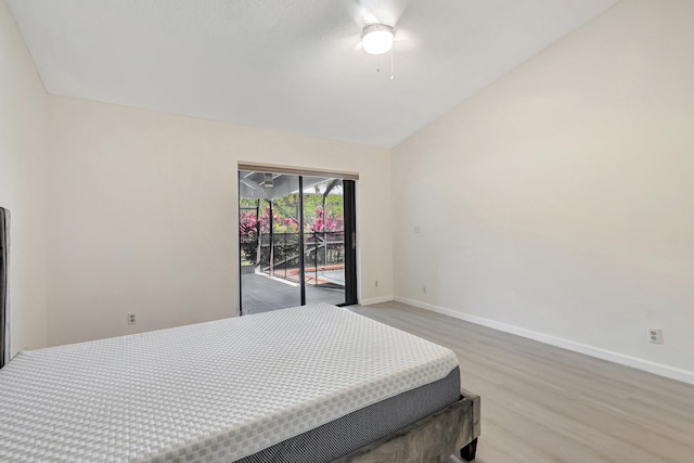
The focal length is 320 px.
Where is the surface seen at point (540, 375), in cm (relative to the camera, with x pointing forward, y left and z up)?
(238, -146, -109)

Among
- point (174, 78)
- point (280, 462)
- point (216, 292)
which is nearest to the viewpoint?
point (280, 462)

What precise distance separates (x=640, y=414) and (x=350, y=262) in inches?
133

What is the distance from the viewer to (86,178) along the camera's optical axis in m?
2.87

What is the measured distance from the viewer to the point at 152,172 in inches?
124

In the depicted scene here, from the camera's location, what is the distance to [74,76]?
2572mm

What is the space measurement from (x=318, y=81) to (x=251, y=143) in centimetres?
115

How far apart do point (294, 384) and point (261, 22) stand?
95.4 inches

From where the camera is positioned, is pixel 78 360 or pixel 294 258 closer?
pixel 78 360

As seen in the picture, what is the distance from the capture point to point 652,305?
96.0 inches

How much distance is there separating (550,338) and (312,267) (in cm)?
296

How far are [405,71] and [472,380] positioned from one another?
2806mm

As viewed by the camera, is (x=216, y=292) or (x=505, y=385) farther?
(x=216, y=292)

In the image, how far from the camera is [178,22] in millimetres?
2205

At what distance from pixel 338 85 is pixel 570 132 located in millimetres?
2222

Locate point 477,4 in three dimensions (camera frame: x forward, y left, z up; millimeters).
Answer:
(2438, -1009, 1751)

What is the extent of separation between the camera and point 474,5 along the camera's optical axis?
2443 mm

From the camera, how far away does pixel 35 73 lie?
7.98 ft

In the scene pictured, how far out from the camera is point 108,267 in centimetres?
296

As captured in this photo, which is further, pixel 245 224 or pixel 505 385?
pixel 245 224

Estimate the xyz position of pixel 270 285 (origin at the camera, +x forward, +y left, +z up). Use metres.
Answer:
(4.62, 1.12, -0.79)

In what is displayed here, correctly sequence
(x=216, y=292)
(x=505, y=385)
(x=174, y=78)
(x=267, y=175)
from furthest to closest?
1. (x=267, y=175)
2. (x=216, y=292)
3. (x=174, y=78)
4. (x=505, y=385)

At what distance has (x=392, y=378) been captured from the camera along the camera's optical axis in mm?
1288
